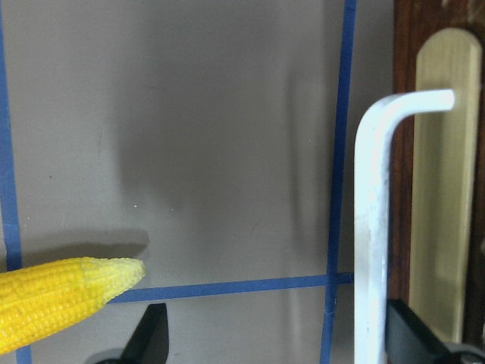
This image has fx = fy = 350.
The white metal handle is on the left or the right of the end effector?
Answer:
To reach the white metal handle, the hand has to go right.
